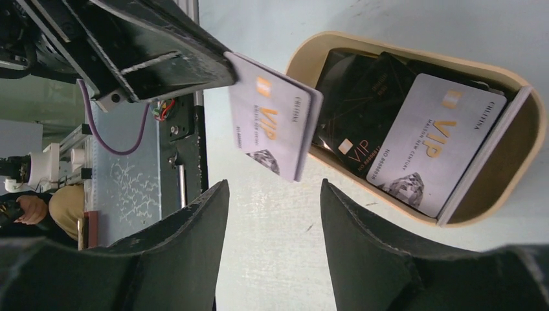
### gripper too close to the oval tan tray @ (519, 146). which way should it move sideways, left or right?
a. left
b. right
a

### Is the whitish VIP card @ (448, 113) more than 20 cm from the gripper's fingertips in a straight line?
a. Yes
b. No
b

